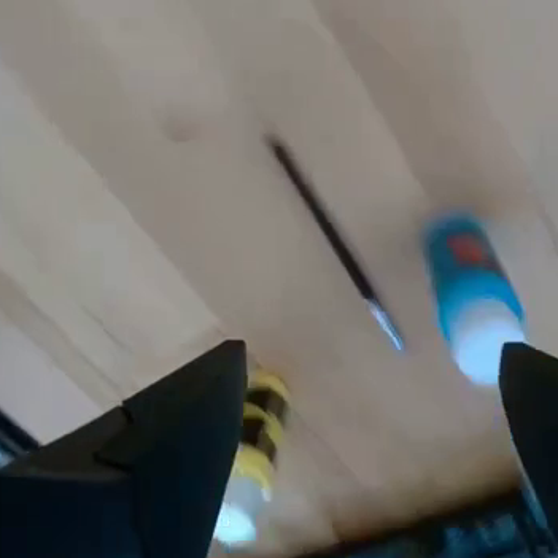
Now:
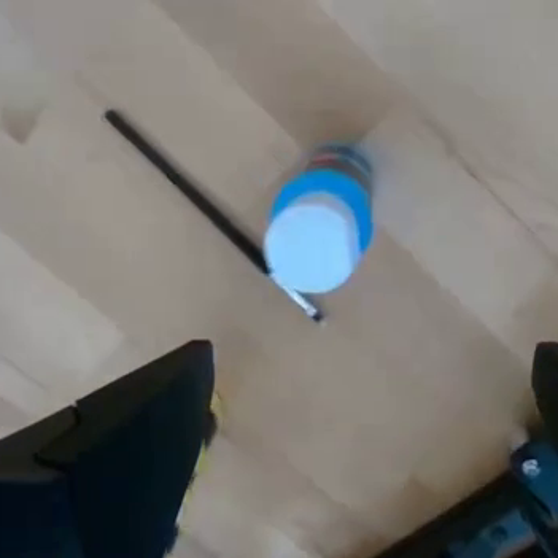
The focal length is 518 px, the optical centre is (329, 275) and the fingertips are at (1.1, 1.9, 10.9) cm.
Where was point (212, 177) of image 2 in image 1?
[345, 212]
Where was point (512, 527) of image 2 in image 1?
[503, 526]
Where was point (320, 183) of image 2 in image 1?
[493, 288]
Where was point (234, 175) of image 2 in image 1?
[366, 215]
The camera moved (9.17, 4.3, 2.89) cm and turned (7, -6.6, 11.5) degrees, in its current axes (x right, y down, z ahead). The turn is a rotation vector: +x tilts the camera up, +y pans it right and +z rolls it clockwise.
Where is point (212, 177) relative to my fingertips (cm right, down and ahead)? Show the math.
Same point in image 1: (345, 212)
Lens distortion: small
Without the rotation = (345, 212) rotated by (-7, 6.6, -11.5) degrees = (398, 267)
Shift in x = 398 - 212 = 186 px
Pixels from centre = 398 - 329 = 69 px
Depth = (focal length * move right - pixels from centre * move ahead) / shift = (518 * 9.17 - 69 * 2.89) / 186 = (4750.06 - 199.41) / 186 = 4550.65 / 186 = 24.5 cm
Right of the camera = (x - centre x) * depth / focal length = (212 - 329) * 24.5 / 518 = -5.5 cm
Down from the camera = (y - centre y) * depth / focal length = (177 - 275) * 24.5 / 518 = -4.6 cm
From the fingertips = (right, down, depth) - fingertips = (-5.5, -4.6, 24.5) - (1.1, 1.9, 10.9) = (-6.6, -6.5, 13.6) cm
Between the fingers? no
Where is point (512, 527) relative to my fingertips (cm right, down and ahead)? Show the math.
Same point in image 1: (503, 526)
Lens distortion: small
Without the rotation = (503, 526) rotated by (-7, 6.6, -11.5) degrees = (647, 573)
Shift in x = 647 - 512 = 135 px
Pixels from centre = 647 - 329 = 318 px
Depth = (focal length * move right - pixels from centre * move ahead) / shift = (518 * 9.17 - 318 * 2.89) / 135 = (4750.06 - 919.02) / 135 = 3831.04 / 135 = 28.4 cm
Right of the camera = (x - centre x) * depth / focal length = (512 - 329) * 28.4 / 518 = 10.0 cm
Down from the camera = (y - centre y) * depth / focal length = (527 - 275) * 28.4 / 518 = 13.8 cm
From the fingertips = (right, down, depth) - fingertips = (10.0, 13.8, 28.4) - (1.1, 1.9, 10.9) = (8.9, 11.9, 17.5) cm
Between the fingers? no
